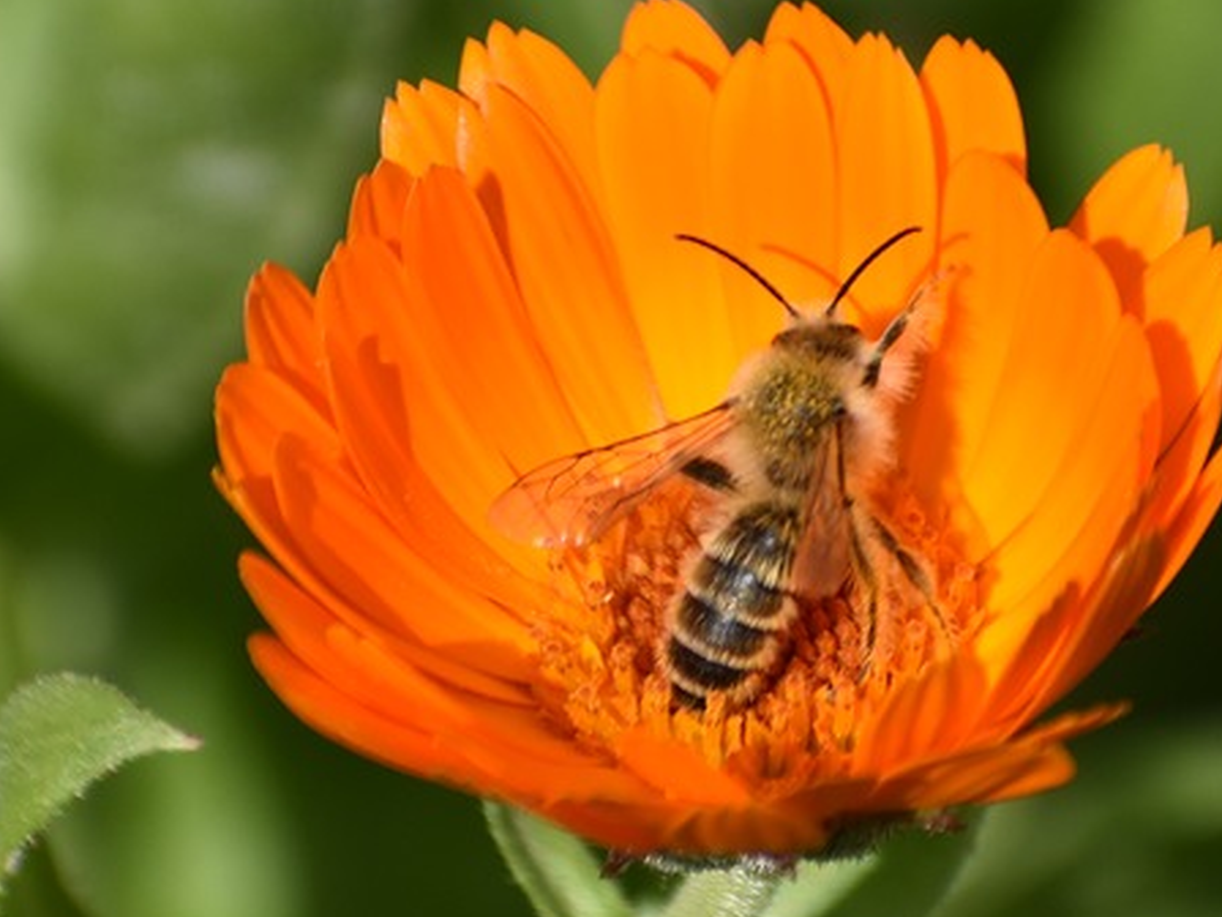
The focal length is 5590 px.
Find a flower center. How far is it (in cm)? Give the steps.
Position in the image: (778, 656)
Opposite edges: (541, 648), (964, 631)
Apparent size = √((964 − 541)² + (648 − 631)²) = 423 px
True size ≈ 1.7 cm
Distance = focal length × true size / apparent size = 5590 × 1.7 / 423 = 22.5 cm
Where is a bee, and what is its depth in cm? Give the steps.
Position in the image: (756, 492)
Opposite edges: (664, 672), (917, 230)
Apparent size = √((917 − 664)² + (672 − 230)²) = 509 px
True size ≈ 2.1 cm
Distance = focal length × true size / apparent size = 5590 × 2.1 / 509 = 23.1 cm
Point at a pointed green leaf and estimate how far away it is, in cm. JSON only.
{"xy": [203, 66], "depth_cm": 25.4}
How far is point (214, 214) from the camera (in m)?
0.260
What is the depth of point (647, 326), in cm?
23.8
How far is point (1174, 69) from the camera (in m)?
0.300
